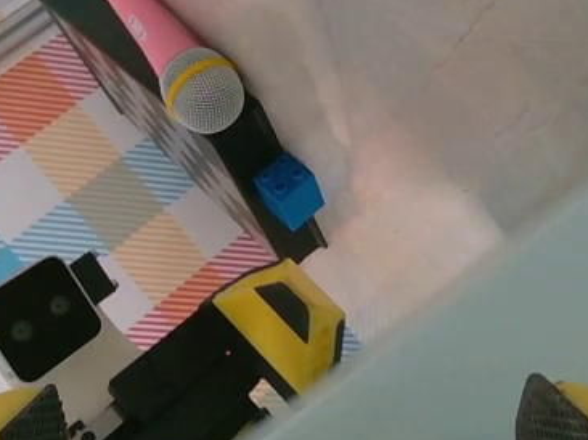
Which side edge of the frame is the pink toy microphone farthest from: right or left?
right
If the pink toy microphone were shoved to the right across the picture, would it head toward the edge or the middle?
the middle
